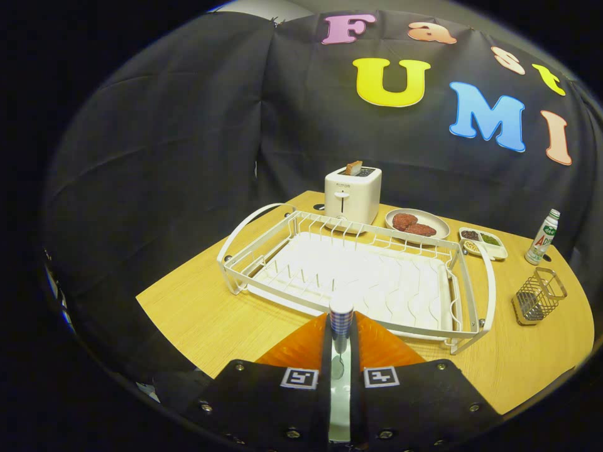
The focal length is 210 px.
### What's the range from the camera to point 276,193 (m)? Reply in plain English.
Roughly 1.002 meters.

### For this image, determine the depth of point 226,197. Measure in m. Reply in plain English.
The camera is 0.884 meters from point 226,197.

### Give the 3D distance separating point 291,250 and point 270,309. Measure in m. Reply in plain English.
The distance is about 0.176 meters.

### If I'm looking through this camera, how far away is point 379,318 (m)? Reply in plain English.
Its depth is about 0.269 meters.

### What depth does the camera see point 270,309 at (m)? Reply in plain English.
Approximately 0.312 meters.

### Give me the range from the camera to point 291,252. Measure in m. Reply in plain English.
About 0.452 meters.

